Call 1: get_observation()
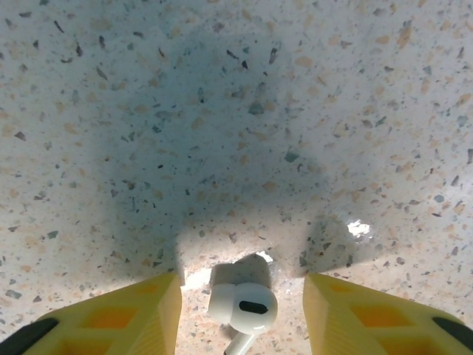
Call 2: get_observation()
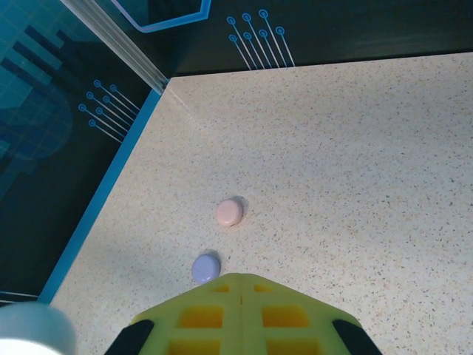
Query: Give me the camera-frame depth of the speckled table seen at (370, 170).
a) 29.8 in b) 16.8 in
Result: b
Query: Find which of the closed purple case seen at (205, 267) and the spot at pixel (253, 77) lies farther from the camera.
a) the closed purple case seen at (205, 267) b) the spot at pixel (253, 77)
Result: b
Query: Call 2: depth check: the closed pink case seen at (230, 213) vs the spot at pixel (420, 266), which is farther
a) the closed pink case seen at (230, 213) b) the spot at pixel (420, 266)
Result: a
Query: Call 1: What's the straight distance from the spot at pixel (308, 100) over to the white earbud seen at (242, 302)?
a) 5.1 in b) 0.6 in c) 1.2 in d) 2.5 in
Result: d
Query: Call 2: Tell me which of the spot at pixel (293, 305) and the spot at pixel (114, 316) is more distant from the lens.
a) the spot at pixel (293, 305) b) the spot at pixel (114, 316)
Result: b
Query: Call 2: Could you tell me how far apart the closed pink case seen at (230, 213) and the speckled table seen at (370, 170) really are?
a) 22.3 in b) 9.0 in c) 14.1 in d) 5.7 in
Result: b
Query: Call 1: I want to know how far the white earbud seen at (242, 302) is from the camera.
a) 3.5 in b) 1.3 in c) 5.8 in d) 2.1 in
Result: a
